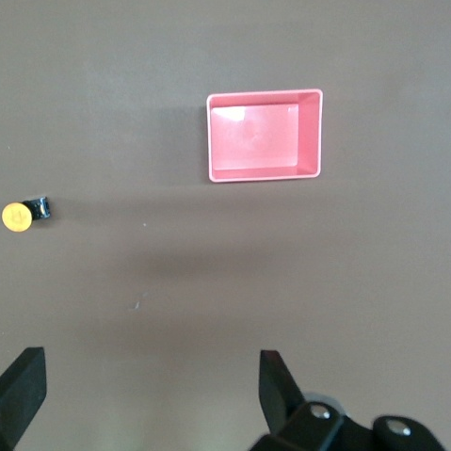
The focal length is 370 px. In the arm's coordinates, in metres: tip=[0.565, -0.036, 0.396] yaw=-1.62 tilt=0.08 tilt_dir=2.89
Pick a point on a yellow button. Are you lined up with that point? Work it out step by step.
Yellow button: at (15, 213)
Where the gripper would land: (174, 214)
Error right in the picture ≈ -0.208 m
Error up in the picture ≈ 0.016 m
Picture right, in the arm's axes = (cos(yaw), sin(yaw)) = (cos(-1.62), sin(-1.62)) = (-0.049, -0.999)
Picture up, in the arm's axes = (-sin(yaw), cos(yaw)) = (0.999, -0.049)
Move = error right × picture right + error up × picture up = -0.208 × (-0.049, -0.999) + 0.016 × (0.999, -0.049) = (0.026, 0.207) m
Goal = tip + move = (0.565, -0.036) + (0.026, 0.207) = (0.591, 0.171) m
Length of the move = √(0.026² + 0.207²) = 0.209 m
Lined up (within 0.02 m)? 0.209 ≥ 0.02, so no
